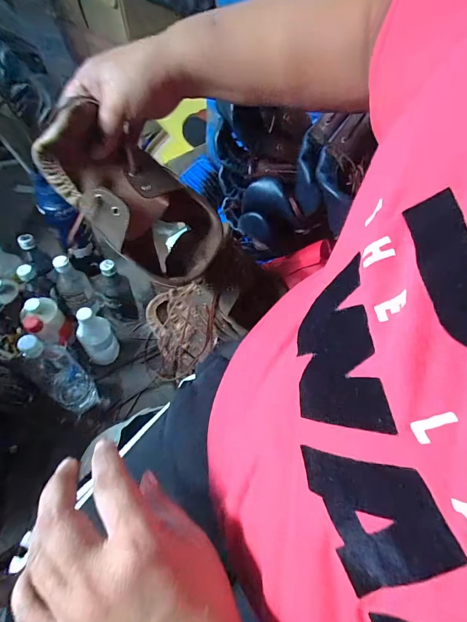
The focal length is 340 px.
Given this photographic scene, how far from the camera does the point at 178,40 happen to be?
0.28m

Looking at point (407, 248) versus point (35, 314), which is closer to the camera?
point (407, 248)

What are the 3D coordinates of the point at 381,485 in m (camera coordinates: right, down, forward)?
(0.050, 0.059, 0.116)

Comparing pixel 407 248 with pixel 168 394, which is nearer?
pixel 407 248

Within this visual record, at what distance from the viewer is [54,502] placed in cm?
18.4

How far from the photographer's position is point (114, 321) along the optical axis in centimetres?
87.4

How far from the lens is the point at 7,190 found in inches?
44.59

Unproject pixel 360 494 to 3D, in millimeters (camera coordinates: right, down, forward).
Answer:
(45, 65, 122)

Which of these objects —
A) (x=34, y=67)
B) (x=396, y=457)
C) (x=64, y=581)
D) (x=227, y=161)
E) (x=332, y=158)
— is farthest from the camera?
(x=34, y=67)

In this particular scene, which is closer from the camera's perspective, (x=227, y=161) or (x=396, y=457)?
(x=396, y=457)

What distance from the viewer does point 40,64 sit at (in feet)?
4.79

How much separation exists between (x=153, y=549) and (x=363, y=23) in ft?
1.24

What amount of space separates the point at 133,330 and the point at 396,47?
29.91 inches

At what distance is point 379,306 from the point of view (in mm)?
129

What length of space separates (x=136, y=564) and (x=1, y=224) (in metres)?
1.31

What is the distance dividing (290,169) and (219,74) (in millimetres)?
250

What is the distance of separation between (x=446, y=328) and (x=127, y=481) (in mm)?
178

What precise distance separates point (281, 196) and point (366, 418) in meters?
0.42

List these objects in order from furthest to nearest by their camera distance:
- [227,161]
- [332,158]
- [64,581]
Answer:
[227,161]
[332,158]
[64,581]

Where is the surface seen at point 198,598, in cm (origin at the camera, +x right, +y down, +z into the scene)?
(-1.8, 14.6, 17.5)

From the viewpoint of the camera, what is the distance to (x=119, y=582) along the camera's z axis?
6.29 inches

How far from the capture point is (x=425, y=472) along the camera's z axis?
0.11 m

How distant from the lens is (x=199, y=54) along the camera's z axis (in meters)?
0.28
